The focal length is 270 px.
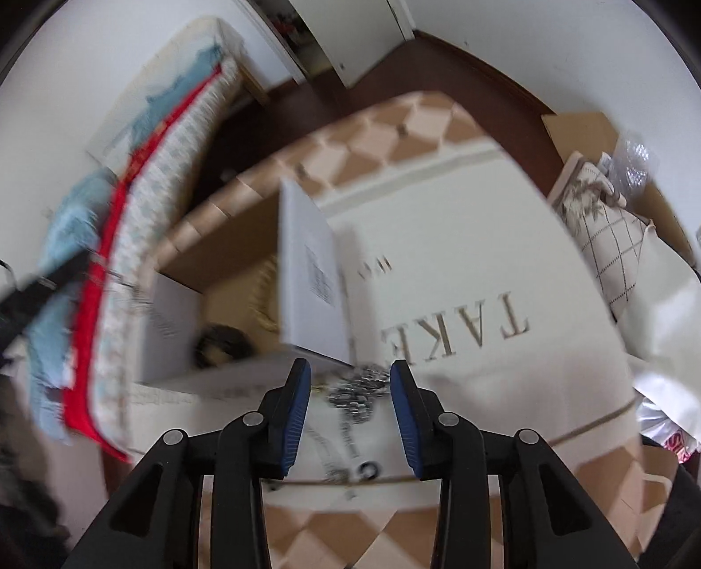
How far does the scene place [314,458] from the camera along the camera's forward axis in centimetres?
16.4

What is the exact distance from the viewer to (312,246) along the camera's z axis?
176mm

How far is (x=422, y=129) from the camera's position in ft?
0.804

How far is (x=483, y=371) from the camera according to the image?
14.6 centimetres

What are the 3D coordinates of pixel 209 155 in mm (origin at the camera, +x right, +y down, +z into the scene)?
(-1014, -950, 1640)

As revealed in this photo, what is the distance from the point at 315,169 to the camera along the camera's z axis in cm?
28.2

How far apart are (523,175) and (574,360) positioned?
0.499ft

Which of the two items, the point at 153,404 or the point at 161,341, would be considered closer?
the point at 161,341

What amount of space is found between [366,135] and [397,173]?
0.083 metres

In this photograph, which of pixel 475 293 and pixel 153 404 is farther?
pixel 153 404

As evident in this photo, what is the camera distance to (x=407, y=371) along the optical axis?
0.106m

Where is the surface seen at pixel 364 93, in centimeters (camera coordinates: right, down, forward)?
(7.3, -98.4, 115.6)

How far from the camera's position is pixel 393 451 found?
147 millimetres

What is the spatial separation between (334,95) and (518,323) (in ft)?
5.150

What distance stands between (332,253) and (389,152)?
12.5cm

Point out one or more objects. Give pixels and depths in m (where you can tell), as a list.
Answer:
- bead bracelet (263, 289)
- silver chain (356, 391)
- dark watch (223, 346): 0.201 m

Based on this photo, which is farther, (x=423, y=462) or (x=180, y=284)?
(x=180, y=284)

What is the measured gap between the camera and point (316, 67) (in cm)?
164.2
